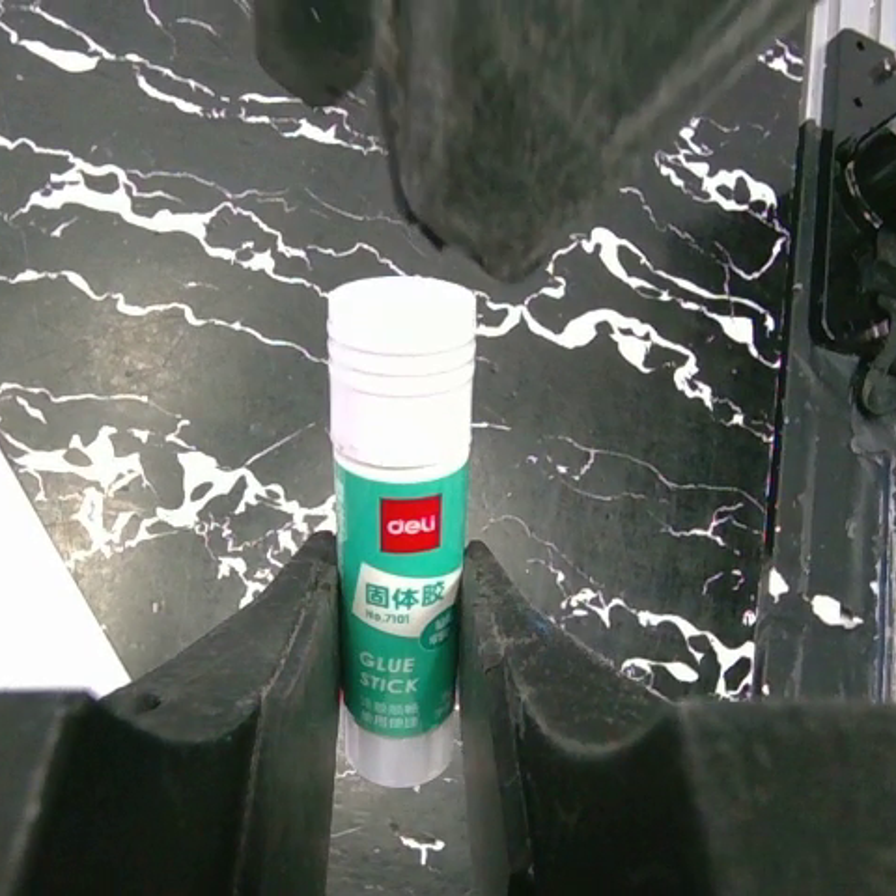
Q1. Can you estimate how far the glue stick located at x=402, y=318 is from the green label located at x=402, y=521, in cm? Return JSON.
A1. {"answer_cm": 2.8}

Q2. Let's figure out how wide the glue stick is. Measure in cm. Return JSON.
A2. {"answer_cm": 1.8}

